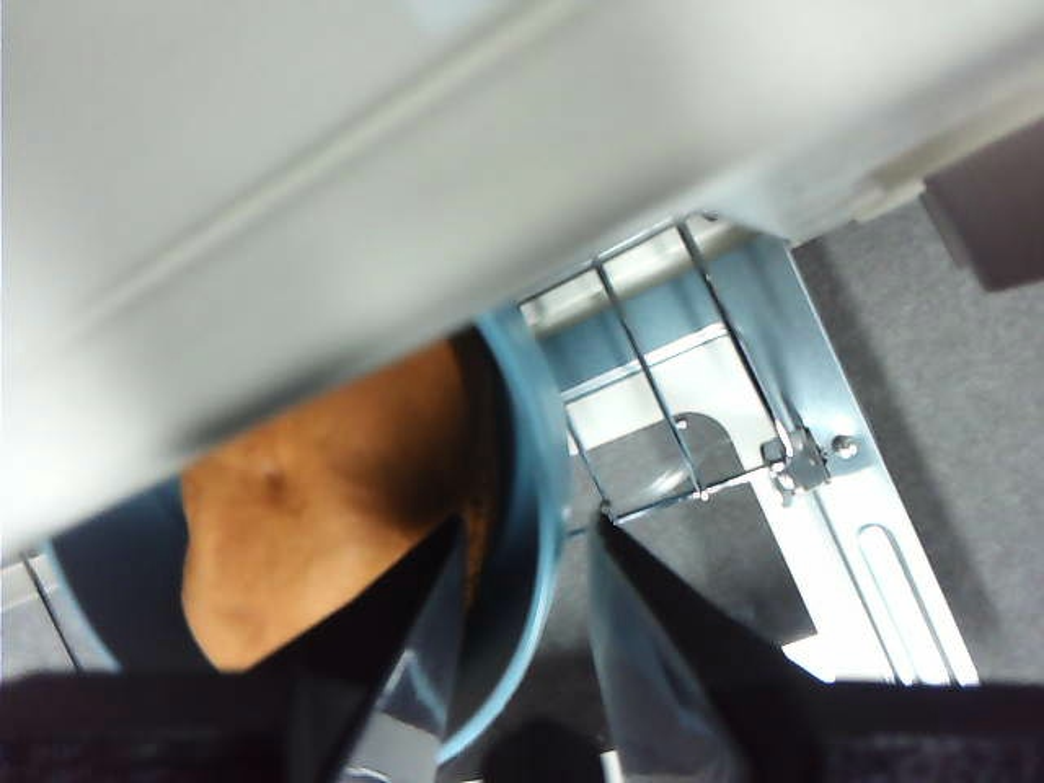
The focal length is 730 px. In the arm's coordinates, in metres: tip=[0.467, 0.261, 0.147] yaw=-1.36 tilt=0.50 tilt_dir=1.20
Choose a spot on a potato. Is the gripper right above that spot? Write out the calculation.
Potato: at (327, 498)
Where the gripper would land: (534, 531)
Gap right in the picture ≈ -0.031 m
Gap up in the picture ≈ 0.007 m
Picture right, in the arm's axes = (cos(yaw), sin(yaw)) = (cos(-1.36), sin(-1.36)) = (0.209, -0.978)
Picture up, in the arm's axes = (-sin(yaw), cos(yaw)) = (0.978, 0.209)
Move = gap right × picture right + gap up × picture up = -0.031 × (0.209, -0.978) + 0.007 × (0.978, 0.209) = (0.000, 0.032) m
New position = tip + move = (0.467, 0.261) + (0.000, 0.032) = (0.467, 0.293) m
Distance to move = √(0.000² + 0.032²) = 0.032 m
Lined up (within 0.02 m)? 0.032 ≥ 0.02, so no
